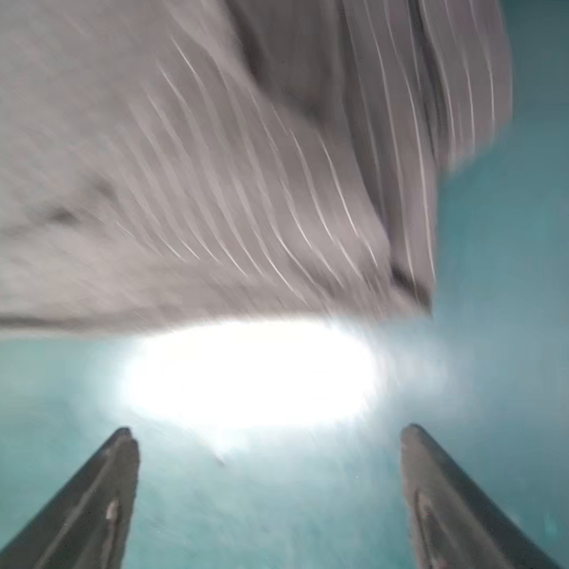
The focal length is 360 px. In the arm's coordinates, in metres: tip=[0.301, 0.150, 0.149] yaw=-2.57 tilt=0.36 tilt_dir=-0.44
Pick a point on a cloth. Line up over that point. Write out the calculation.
Cloth: pixel (69, 155)
Where the gripper would land: (292, 291)
Offset right in the picture ≈ -0.147 m
Offset up in the picture ≈ 0.080 m
Picture right, in the arm's axes = (cos(yaw), sin(yaw)) = (cos(-2.57), sin(-2.57)) = (-0.841, -0.541)
Picture up, in the arm's axes = (-sin(yaw), cos(yaw)) = (0.541, -0.841)
Move = offset right · picture right + offset up · picture up = -0.147 · (-0.841, -0.541) + 0.080 · (0.541, -0.841) = (0.167, 0.012) m
Target = tip + move = (0.301, 0.150) + (0.167, 0.012) = (0.468, 0.162) m
Distance to move = √(0.167² + 0.012²) = 0.167 m
Lined up before moving (within 0.02 m)? 0.167 ≥ 0.02, so no
